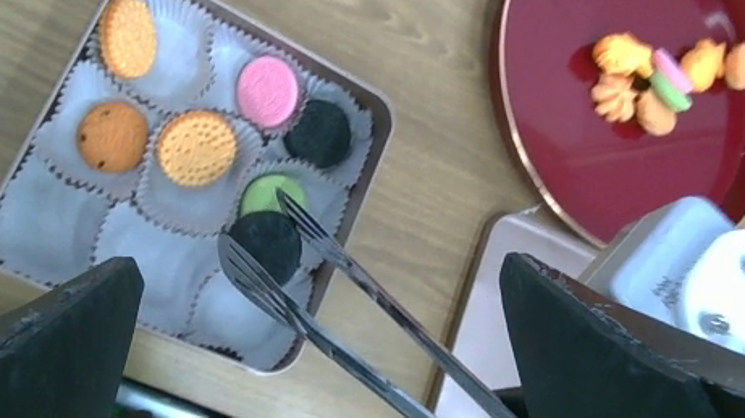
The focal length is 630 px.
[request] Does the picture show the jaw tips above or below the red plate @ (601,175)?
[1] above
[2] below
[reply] 2
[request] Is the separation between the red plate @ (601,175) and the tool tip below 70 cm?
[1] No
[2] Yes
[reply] 2
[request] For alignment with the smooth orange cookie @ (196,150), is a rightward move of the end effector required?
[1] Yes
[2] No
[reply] 2
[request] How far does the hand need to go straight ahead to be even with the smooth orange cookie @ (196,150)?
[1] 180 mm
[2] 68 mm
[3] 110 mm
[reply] 1
